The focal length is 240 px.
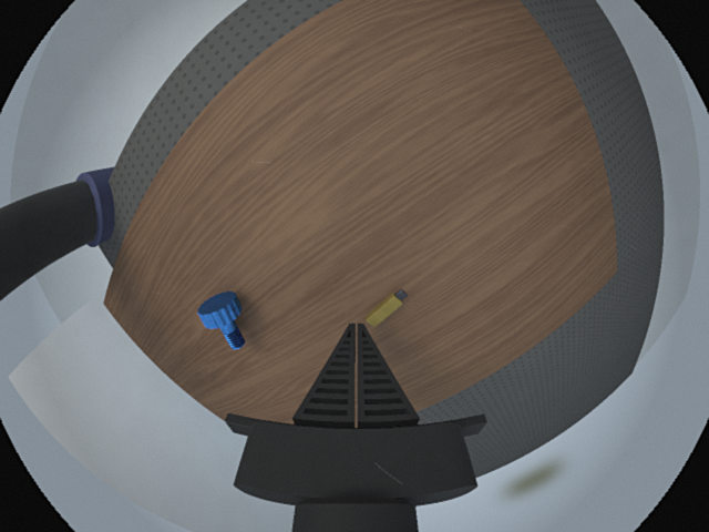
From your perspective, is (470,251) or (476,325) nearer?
(470,251)

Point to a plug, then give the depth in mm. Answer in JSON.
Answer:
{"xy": [386, 308], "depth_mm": 188}

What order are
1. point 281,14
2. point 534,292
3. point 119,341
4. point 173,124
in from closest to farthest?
point 281,14 → point 173,124 → point 534,292 → point 119,341

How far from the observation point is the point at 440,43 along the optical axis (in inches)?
4.39

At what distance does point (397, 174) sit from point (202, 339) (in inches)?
10.06

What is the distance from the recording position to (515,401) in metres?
0.271

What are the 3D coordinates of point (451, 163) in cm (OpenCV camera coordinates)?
(6.8, -7.2, 14.9)

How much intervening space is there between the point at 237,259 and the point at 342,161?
115 millimetres

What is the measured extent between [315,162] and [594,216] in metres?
0.275

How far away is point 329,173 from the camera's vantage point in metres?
0.155

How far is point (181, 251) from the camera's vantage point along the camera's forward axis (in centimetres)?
18.0

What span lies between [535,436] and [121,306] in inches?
33.10

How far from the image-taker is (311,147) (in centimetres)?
14.8

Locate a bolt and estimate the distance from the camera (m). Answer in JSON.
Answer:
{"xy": [222, 315], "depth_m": 0.166}

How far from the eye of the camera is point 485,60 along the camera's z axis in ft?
0.371

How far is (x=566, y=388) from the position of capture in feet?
0.896

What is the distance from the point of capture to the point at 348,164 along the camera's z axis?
153 millimetres

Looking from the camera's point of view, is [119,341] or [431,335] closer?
[431,335]

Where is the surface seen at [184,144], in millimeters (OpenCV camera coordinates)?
(-138, -98, 143)
